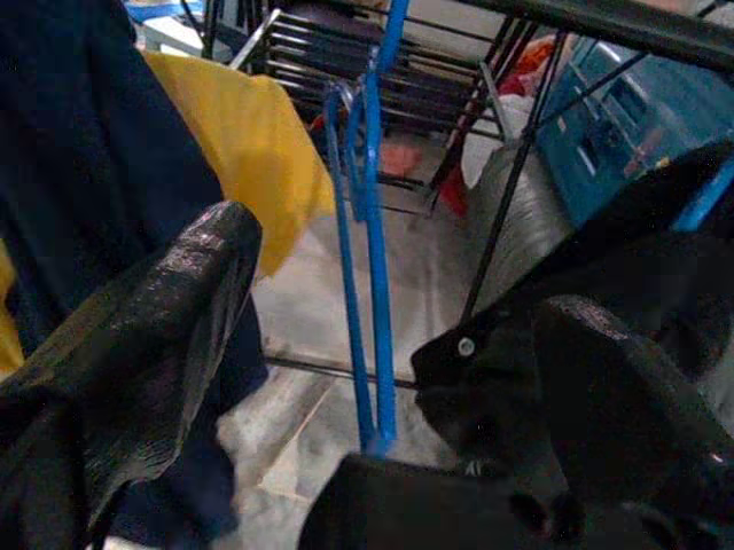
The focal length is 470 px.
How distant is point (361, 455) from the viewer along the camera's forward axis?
0.048m

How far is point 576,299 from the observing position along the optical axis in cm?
9.6

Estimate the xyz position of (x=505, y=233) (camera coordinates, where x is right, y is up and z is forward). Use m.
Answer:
(0.261, 0.064, 0.876)

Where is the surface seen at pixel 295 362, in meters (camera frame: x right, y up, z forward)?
(-0.152, -0.202, 0.972)

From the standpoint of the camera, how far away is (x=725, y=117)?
572 mm

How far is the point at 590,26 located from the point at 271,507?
829 millimetres

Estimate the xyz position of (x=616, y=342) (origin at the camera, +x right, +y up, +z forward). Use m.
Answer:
(0.041, -0.013, 0.076)

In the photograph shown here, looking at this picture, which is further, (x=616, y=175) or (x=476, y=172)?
(x=476, y=172)

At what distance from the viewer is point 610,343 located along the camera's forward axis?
0.077 metres

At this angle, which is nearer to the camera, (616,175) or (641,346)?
(641,346)

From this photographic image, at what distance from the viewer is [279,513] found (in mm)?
782

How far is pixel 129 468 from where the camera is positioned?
0.063 m

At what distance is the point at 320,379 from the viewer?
3.178 ft

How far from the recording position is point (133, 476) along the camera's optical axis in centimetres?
6.5

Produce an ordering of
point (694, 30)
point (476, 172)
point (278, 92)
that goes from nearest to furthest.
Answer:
point (694, 30)
point (278, 92)
point (476, 172)

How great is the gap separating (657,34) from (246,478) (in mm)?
847

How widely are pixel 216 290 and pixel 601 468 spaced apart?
0.224 ft

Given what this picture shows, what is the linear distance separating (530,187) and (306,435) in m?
0.648

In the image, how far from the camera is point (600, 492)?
0.240 feet

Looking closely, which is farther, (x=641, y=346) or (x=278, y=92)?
(x=278, y=92)

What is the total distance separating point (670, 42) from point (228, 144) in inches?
10.34

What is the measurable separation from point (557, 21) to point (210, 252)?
6.91 inches

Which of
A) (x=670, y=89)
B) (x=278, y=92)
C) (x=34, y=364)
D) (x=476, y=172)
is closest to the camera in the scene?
(x=34, y=364)
